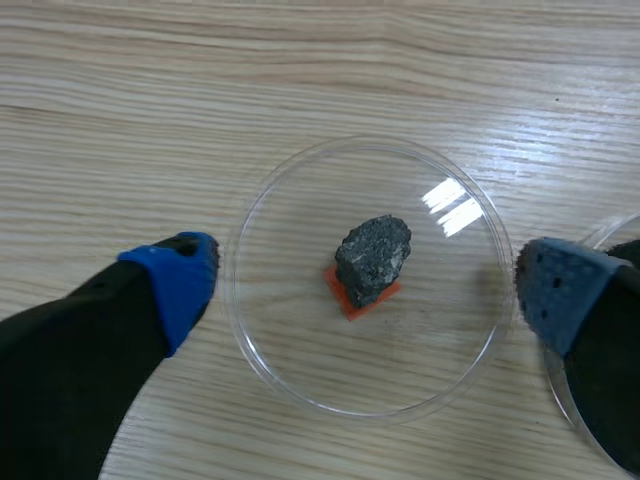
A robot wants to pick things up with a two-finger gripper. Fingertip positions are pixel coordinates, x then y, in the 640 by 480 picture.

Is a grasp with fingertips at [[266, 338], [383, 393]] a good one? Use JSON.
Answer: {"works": false, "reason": "misses"}

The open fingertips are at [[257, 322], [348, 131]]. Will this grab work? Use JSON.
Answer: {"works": false, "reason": "misses"}

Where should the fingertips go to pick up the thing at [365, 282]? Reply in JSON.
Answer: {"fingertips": [[313, 233], [430, 284]]}

